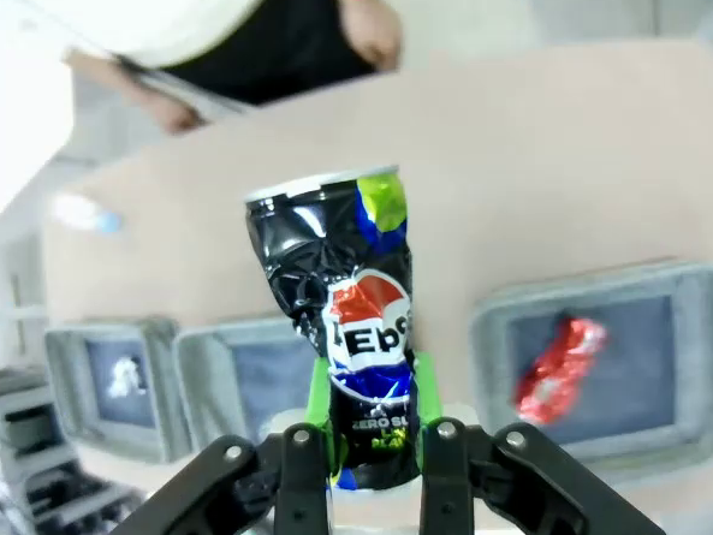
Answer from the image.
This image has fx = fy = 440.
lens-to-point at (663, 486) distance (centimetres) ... 41.4
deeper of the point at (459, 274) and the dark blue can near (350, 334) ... point at (459, 274)
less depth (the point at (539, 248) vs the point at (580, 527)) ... point at (580, 527)
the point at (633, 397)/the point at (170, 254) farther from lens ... point at (170, 254)
